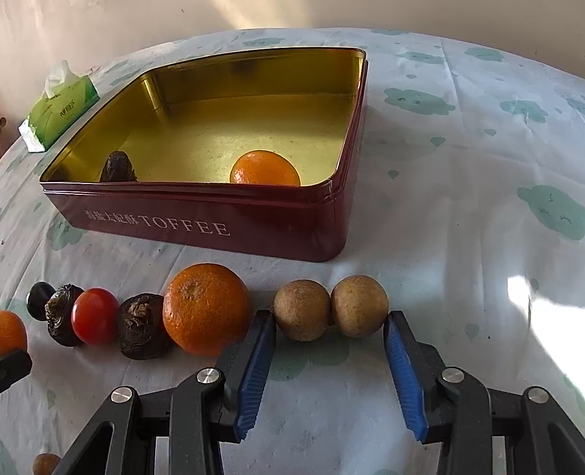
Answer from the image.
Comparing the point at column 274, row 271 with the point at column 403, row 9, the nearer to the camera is the point at column 274, row 271.
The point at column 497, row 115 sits 21 cm from the camera.
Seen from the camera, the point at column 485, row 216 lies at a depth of 15 cm.
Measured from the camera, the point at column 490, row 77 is 27 cm away.
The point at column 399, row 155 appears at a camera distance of 19 cm.
